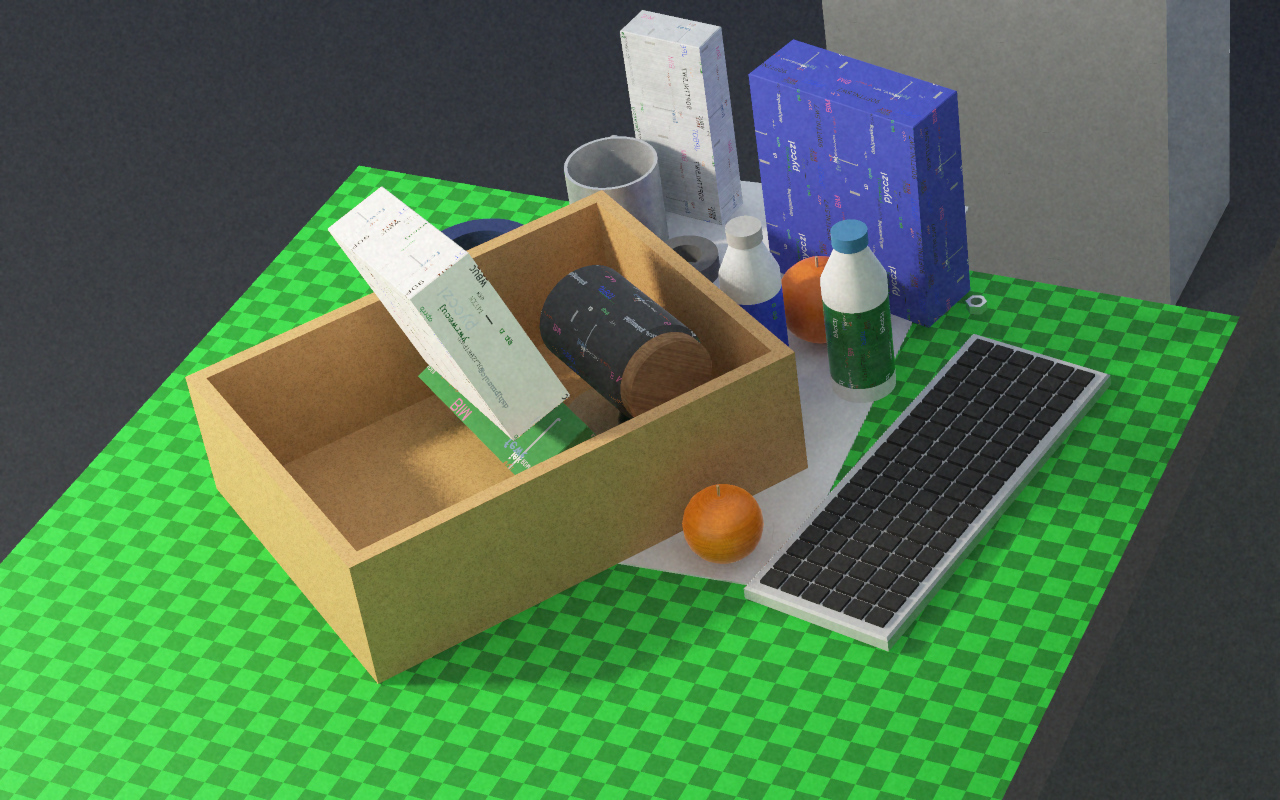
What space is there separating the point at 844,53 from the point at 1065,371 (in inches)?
60.53

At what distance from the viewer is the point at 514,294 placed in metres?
2.48

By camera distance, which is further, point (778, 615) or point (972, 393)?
point (972, 393)

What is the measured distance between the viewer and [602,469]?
2.23 metres

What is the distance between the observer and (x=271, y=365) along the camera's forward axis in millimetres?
2381

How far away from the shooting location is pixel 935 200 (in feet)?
7.94

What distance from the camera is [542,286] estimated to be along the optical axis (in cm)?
249.5

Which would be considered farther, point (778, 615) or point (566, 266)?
point (566, 266)

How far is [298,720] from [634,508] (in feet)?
1.02

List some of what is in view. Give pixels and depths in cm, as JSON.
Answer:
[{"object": "nut", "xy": [976, 304], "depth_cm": 250.0}, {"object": "jar", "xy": [621, 341], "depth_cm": 230.3}]

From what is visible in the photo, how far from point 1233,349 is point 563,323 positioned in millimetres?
580

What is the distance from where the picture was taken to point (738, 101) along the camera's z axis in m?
4.44

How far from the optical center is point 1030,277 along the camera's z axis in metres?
3.96

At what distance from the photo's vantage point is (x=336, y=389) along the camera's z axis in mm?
2430

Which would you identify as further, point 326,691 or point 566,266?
point 566,266

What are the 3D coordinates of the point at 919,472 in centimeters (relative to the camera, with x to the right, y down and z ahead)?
(22.4, 5.8, 231.0)

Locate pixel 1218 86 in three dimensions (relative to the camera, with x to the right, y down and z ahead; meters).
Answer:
(0.782, -0.424, 3.900)

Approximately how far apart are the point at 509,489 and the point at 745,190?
1.925 feet
